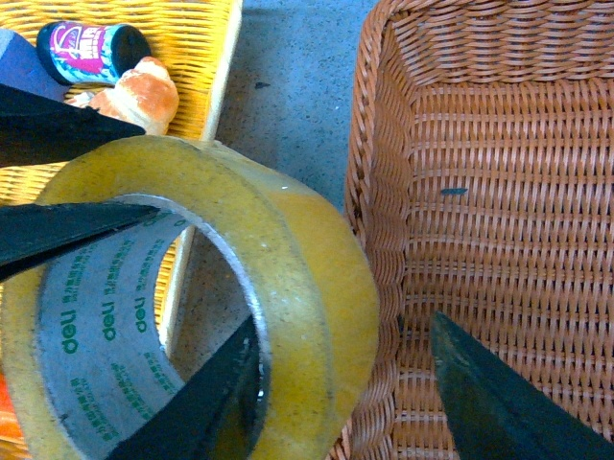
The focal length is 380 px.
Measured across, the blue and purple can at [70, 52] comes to 4 cm.
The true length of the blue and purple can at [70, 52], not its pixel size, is 9 cm.
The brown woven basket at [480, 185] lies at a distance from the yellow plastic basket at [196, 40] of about 25 cm.
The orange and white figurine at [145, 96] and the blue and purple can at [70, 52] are 9 cm apart.
